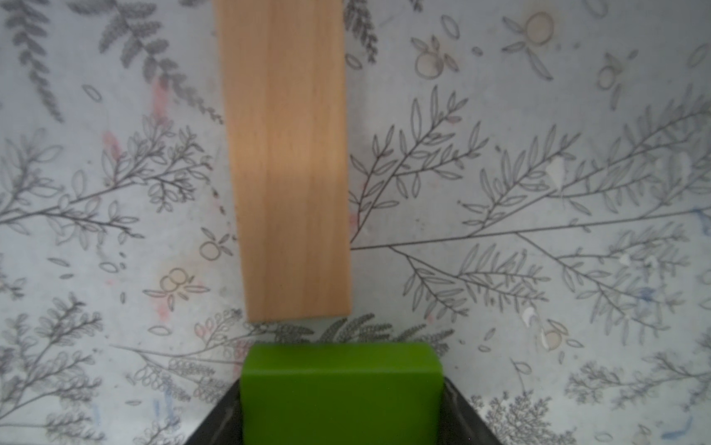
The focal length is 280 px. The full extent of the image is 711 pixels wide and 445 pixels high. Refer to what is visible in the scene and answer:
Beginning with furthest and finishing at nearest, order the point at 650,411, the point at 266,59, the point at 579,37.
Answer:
the point at 650,411, the point at 579,37, the point at 266,59

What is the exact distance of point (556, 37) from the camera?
0.089 metres

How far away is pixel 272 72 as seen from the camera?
66 millimetres

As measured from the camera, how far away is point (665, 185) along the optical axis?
101 millimetres

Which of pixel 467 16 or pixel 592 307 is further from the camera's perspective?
pixel 592 307

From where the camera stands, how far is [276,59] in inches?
2.60

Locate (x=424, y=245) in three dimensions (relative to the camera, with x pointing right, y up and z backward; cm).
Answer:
(2.3, -0.7, -9.4)

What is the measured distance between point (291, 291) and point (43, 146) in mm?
80

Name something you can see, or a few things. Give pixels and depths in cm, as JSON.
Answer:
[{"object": "green block", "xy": [340, 399], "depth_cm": 8.1}]

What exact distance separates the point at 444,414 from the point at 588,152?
90mm

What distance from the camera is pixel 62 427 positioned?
3.46 inches

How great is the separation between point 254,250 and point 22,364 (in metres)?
0.089

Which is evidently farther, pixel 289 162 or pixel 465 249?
pixel 465 249

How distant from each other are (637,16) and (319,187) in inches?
4.25

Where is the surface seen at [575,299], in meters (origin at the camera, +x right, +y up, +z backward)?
(0.079, -0.026, -0.104)

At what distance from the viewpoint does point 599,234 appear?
10.1 centimetres

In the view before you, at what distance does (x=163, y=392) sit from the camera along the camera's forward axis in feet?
0.296

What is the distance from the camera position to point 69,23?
0.235 feet
